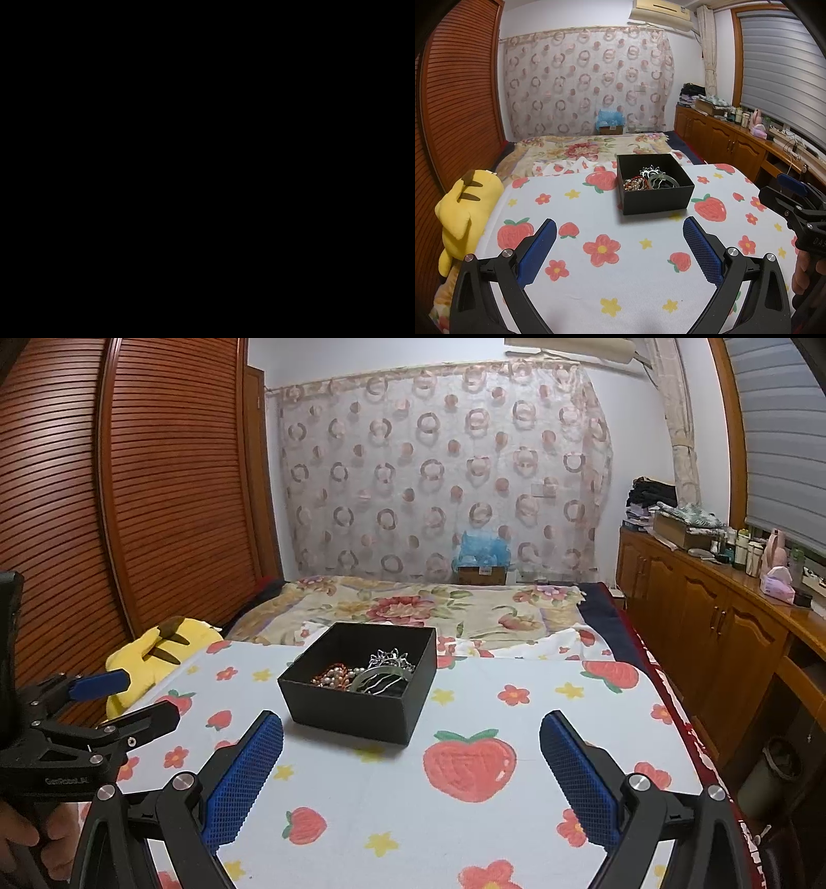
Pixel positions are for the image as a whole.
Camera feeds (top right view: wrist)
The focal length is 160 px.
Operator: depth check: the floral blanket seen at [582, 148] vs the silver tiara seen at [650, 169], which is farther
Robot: The floral blanket
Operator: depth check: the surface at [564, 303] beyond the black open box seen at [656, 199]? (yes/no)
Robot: No
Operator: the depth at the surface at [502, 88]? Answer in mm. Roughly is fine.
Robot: 1433 mm
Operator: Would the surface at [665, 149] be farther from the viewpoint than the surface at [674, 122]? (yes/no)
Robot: No
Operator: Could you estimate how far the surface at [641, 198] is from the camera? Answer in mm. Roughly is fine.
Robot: 254 mm
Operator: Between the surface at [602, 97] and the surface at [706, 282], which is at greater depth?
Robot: The surface at [602, 97]
